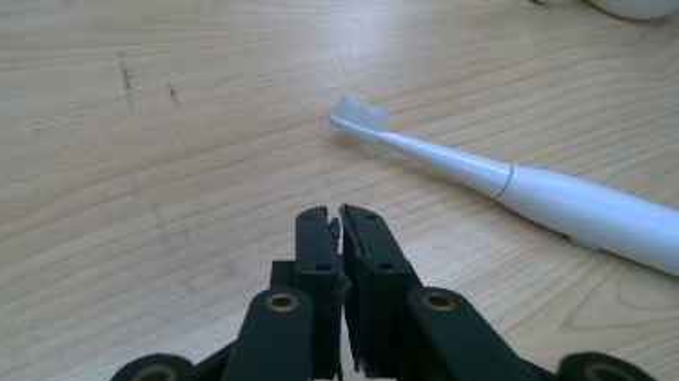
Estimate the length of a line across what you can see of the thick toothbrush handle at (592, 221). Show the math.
True span: about 2.4 cm
Edge pixels: (585, 241), (605, 186)
Span in pixels = sqrt((605 - 585)^2 + (241 - 186)^2) = 59 px
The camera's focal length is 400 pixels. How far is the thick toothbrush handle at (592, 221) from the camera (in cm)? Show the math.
Depth = focal length * true span / span in pixels = 400 * 2.4 / 59 = 16.3 cm
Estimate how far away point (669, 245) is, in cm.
15.2
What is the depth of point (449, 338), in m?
0.063
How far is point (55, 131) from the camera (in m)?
0.180
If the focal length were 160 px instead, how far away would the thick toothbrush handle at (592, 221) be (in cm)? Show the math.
Depth = focal length * true span / span in pixels = 160 * 2.4 / 59 = 6.5 cm
